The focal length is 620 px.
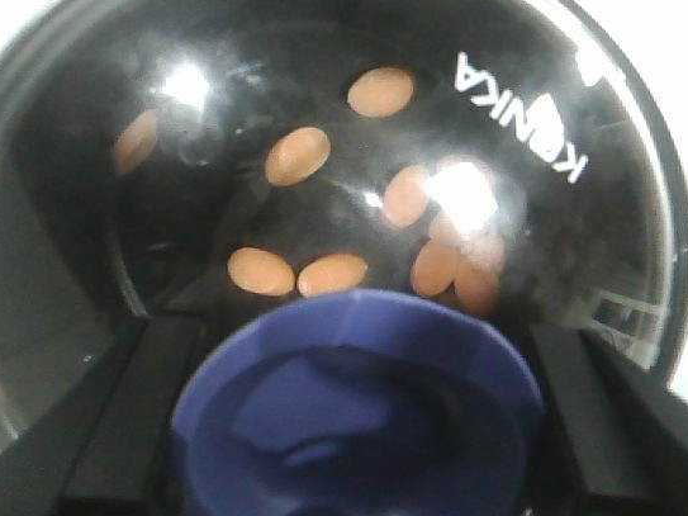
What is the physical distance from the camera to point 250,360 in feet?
0.280

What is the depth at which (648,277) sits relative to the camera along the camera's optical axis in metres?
0.149

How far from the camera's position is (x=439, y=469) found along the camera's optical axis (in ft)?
0.309

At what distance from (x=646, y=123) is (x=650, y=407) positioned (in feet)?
0.251

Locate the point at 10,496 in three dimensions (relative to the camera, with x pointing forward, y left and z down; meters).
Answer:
(0.070, 0.036, 0.025)

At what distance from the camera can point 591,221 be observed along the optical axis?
151 millimetres

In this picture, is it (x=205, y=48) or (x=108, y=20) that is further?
(x=205, y=48)

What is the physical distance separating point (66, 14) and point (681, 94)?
230 millimetres

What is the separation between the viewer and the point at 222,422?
88 mm

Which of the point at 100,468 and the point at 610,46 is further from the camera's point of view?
the point at 610,46

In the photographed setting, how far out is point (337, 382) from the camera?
90mm

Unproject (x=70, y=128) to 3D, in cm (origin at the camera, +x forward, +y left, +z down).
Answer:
(13.9, 6.1, -2.9)

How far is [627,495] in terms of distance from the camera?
0.251ft

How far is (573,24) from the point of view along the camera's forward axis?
126 mm

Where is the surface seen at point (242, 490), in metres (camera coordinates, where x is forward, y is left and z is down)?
(0.091, 0.014, 0.033)

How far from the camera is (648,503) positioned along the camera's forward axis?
0.248 ft

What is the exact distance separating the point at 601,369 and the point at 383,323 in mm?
34

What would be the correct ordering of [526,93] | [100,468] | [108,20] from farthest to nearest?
[526,93] > [108,20] > [100,468]

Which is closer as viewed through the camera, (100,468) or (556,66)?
(100,468)

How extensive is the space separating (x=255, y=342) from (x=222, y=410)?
11mm

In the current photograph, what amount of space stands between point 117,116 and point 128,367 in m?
0.083

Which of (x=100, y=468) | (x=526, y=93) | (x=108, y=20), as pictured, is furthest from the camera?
(x=526, y=93)

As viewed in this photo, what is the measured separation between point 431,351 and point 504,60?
82mm
